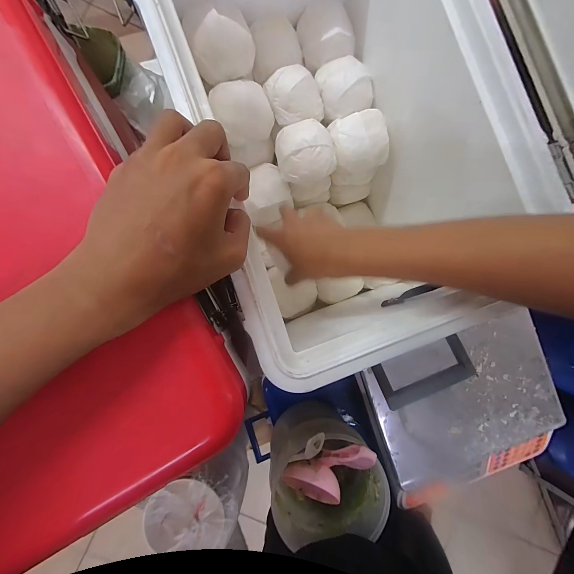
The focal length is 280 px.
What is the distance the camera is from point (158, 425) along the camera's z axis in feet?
0.602

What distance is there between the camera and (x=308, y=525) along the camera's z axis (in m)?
0.425

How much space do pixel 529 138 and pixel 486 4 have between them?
135mm

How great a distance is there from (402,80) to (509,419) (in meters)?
0.572

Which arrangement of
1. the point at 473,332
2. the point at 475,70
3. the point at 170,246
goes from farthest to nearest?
the point at 473,332 > the point at 475,70 > the point at 170,246

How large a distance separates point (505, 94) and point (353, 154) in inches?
6.83

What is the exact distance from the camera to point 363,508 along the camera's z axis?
42.6 cm

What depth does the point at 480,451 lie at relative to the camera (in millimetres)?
489

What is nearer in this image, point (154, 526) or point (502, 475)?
point (154, 526)

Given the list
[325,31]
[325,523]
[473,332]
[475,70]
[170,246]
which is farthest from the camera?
[473,332]

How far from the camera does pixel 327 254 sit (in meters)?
0.274

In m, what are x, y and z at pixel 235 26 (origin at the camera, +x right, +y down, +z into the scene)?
(-0.063, -0.318, 0.336)

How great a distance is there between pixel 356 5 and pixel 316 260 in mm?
395

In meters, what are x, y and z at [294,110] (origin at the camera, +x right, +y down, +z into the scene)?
(0.010, -0.246, 0.383)

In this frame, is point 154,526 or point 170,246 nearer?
point 170,246

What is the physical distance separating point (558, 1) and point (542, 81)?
55 millimetres

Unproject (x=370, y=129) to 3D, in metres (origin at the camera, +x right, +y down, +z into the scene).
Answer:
(0.120, -0.225, 0.393)

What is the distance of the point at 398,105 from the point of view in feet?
1.242

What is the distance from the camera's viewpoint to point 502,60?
10.31 inches

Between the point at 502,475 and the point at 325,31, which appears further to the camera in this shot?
the point at 502,475

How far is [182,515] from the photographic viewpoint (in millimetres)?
452

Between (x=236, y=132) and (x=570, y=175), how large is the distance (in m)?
0.369

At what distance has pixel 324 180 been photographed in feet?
1.409
